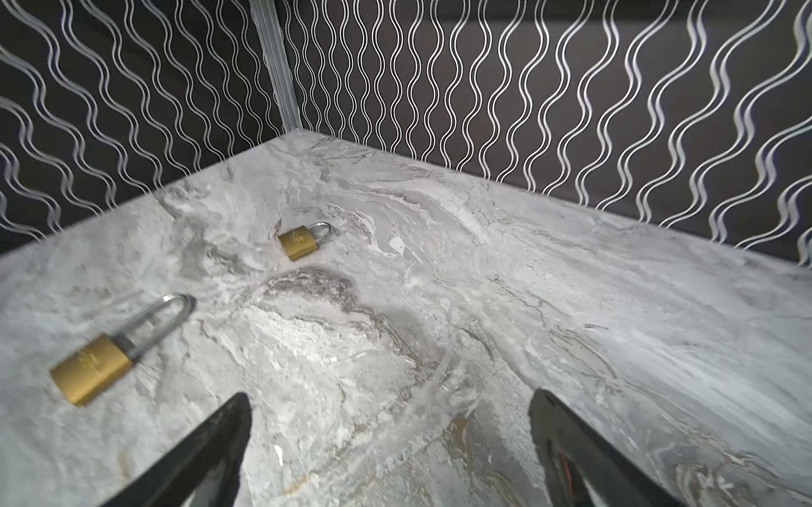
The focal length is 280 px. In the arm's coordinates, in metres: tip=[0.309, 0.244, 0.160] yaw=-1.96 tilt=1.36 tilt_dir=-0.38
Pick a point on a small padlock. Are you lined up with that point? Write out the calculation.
Small padlock: pixel (303, 239)
Where the gripper would land if lowered vertically: below the picture
Error right in the picture: about -0.119 m
Error up in the picture: about 0.259 m
Picture right, in the arm's axes = (cos(yaw), sin(yaw)) = (cos(-1.96), sin(-1.96)) = (-0.379, -0.925)
Picture up, in the arm's axes = (-sin(yaw), cos(yaw)) = (0.925, -0.379)
Move = error right * picture right + error up * picture up = -0.119 * (-0.379, -0.925) + 0.259 * (0.925, -0.379) = (0.285, 0.012) m
New position = tip + move = (0.309, 0.244) + (0.285, 0.012) = (0.594, 0.256) m
Distance to move = sqrt(0.285^2 + 0.012^2) = 0.285 m
Lined up (within 0.02 m)? 0.285 >= 0.02, so no
